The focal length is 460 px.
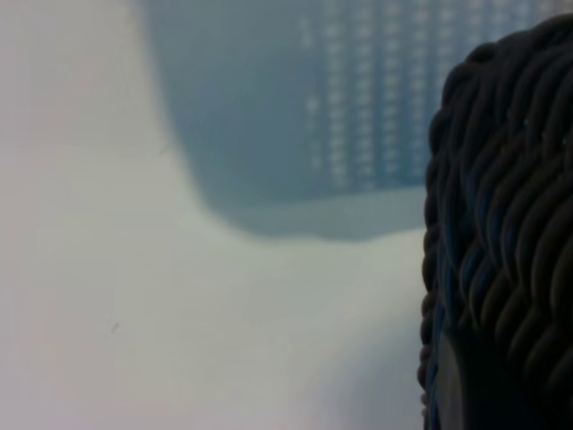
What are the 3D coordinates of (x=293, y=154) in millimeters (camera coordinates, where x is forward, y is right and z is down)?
(210, 0, -22)

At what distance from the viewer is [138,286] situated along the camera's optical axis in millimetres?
226

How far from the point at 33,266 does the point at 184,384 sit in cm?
11.7

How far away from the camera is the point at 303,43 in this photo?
7.23 inches

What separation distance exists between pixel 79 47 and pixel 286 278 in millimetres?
149

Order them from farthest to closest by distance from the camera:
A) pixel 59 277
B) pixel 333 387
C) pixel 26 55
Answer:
pixel 333 387, pixel 59 277, pixel 26 55

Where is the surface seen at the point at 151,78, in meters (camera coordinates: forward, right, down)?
(0.174, -0.053, -0.047)

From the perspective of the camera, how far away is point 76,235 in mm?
201

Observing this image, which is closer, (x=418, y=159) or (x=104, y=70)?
(x=104, y=70)

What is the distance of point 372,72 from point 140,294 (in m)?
0.152

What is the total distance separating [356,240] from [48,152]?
15.4 cm

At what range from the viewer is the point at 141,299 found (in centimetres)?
23.1

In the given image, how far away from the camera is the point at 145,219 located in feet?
0.680

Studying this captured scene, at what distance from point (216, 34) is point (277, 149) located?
0.183ft

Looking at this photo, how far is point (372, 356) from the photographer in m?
0.316

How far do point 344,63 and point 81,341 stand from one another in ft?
0.606

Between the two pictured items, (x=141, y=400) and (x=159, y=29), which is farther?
(x=141, y=400)

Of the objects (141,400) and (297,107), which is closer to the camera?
(297,107)

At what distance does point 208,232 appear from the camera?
221 mm

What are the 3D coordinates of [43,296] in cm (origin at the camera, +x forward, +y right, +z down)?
(21.3, -11.4, 4.3)

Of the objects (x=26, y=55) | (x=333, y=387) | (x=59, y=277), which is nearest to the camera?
(x=26, y=55)

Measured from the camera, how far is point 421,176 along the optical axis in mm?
240

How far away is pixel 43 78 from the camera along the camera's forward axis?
6.45 inches
